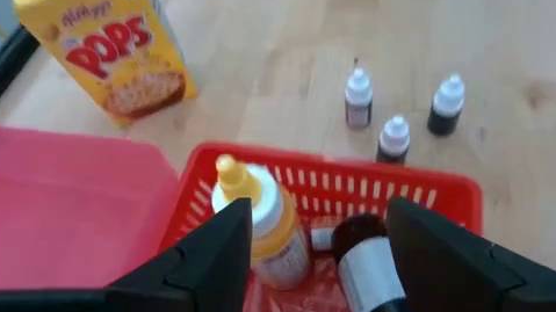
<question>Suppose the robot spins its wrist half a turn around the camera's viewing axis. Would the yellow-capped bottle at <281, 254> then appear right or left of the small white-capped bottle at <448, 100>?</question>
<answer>Right</answer>
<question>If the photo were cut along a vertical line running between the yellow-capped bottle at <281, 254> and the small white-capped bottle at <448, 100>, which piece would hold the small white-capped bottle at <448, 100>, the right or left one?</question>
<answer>Right</answer>
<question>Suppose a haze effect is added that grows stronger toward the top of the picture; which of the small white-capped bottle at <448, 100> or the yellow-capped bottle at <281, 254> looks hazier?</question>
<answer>The small white-capped bottle</answer>
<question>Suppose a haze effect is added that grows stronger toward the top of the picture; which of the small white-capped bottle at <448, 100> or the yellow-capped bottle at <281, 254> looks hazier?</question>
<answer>The small white-capped bottle</answer>
